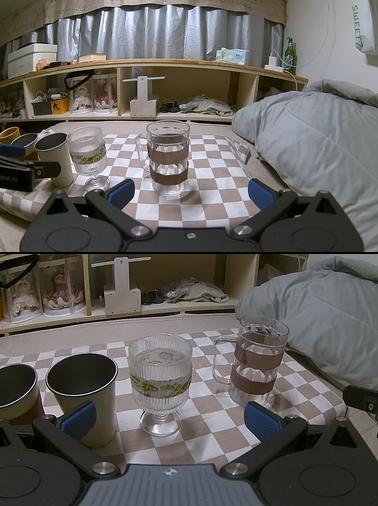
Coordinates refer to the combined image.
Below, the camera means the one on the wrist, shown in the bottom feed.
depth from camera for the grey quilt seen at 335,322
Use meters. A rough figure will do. Close to 0.49 meters.
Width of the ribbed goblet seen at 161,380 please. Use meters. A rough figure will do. It's about 0.07 meters across.
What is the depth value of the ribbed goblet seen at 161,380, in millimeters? Around 228 millimeters.
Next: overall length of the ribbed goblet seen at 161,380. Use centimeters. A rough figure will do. About 13 centimeters, I think.
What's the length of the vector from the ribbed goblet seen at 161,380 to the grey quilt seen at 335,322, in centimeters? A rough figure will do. Roughly 54 centimeters in a straight line.
